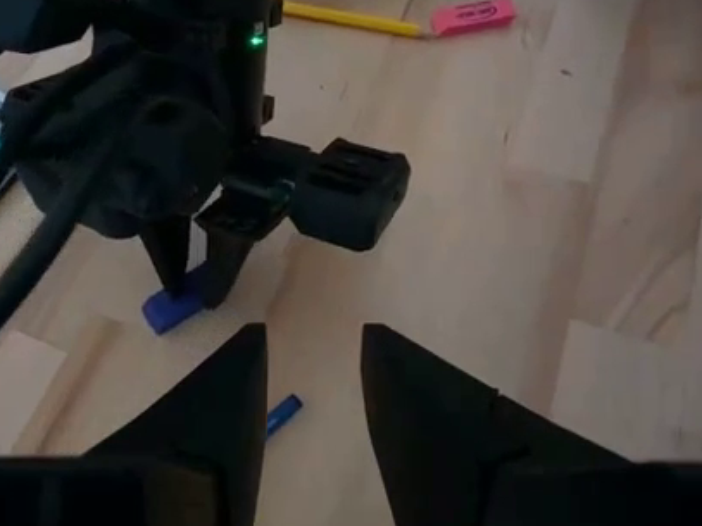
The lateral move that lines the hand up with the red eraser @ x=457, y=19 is 4.3 inches right.
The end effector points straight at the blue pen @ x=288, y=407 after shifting 0.1 inches left and 3.9 inches down.
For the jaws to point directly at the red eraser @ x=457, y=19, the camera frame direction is up.
